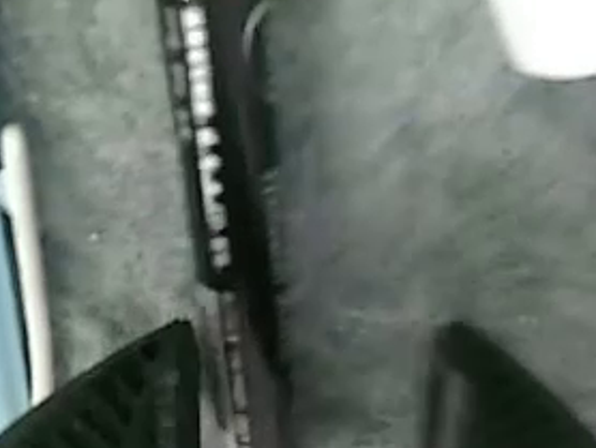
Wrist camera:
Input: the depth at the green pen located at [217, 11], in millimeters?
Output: ~87 millimeters
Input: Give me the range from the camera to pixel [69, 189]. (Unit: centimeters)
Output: ~11.1 centimeters
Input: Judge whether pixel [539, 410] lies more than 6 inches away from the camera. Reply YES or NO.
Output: NO
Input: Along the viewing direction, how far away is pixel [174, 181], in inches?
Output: ~4.3 inches
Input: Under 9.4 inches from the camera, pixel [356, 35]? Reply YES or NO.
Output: YES
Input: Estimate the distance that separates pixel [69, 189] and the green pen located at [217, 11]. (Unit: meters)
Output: ~0.035 meters
